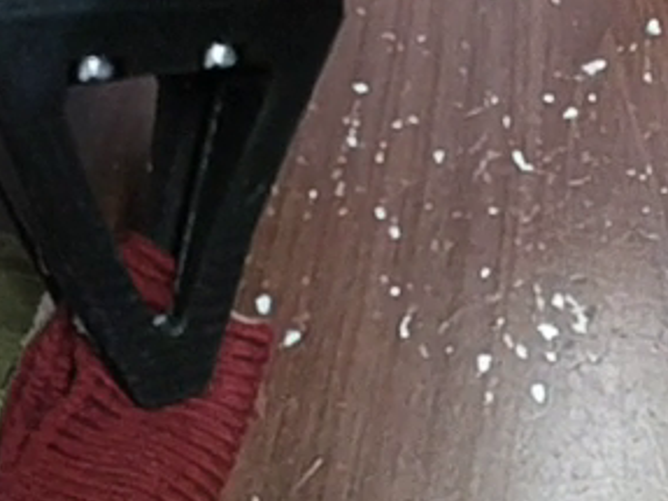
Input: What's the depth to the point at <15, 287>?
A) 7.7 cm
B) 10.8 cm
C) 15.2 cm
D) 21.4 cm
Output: C
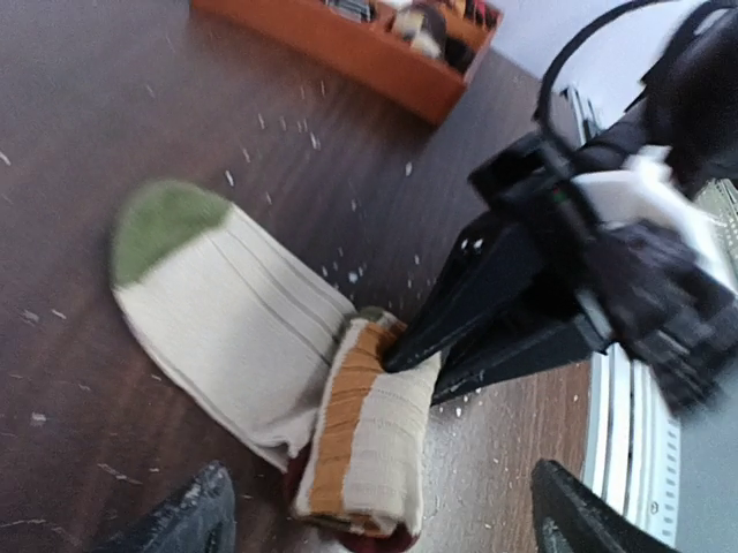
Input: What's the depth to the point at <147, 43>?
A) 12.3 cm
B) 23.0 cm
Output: B
